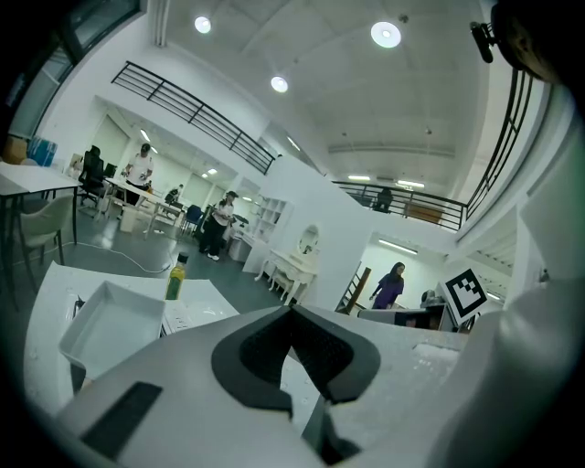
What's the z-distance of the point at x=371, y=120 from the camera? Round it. Roughly 135 in
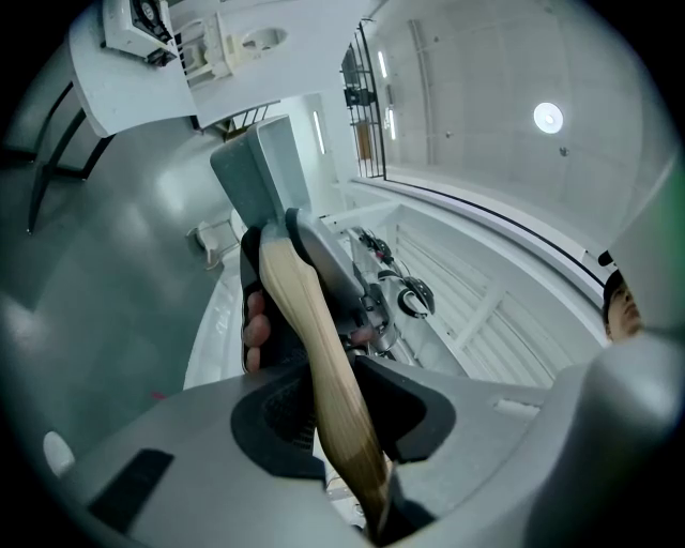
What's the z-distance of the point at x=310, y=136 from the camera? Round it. Roughly 143 in
